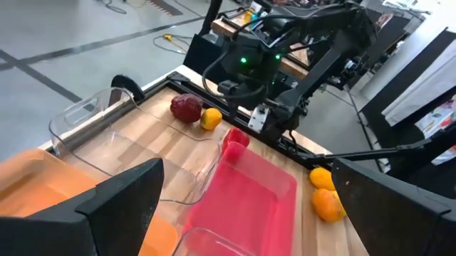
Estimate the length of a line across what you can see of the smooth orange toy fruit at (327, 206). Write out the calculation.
True size ≈ 8.3 cm
Opposite edges: (320, 189), (334, 221)
Size in pixels = √((334 − 320)² + (221 − 189)²) = 35 px
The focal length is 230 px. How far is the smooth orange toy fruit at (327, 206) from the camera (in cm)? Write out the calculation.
Depth = focal length × true size ÷ size in pixels = 230 × 8.3 ÷ 35 = 54.5 cm
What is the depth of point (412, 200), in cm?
6.6
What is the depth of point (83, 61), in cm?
202.5
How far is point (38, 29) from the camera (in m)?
2.084
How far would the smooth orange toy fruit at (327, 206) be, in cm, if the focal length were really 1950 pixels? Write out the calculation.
Depth = focal length × true size ÷ size in pixels = 1950 × 8.3 ÷ 35 = 462.4 cm
